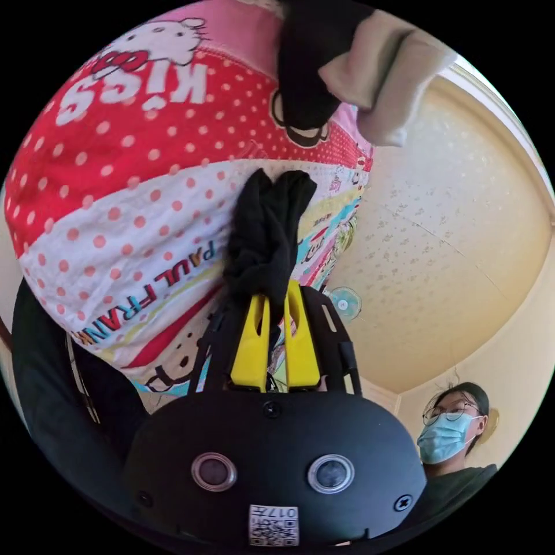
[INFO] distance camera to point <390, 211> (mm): 1188
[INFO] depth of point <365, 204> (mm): 1288
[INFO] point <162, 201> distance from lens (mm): 97
